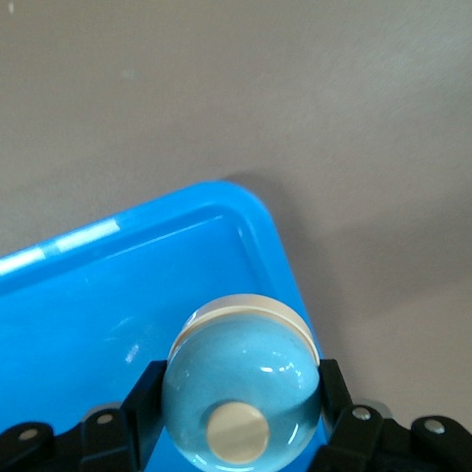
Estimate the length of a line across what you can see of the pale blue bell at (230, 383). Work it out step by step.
Actual size ~ 5.3 cm
Edges: (163, 383), (319, 383)
Size in the image = 319 - 163 = 156 px
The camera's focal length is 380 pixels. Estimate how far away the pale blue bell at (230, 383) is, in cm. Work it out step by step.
Distance from the camera = focal length * actual size / size in the image = 380 * 5.3 / 156 = 12.9 cm
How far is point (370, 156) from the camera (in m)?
0.246
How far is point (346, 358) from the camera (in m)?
0.271
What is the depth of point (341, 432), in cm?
10.3
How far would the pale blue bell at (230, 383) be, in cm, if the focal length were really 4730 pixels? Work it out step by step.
Distance from the camera = focal length * actual size / size in the image = 4730 * 5.3 / 156 = 160.7 cm
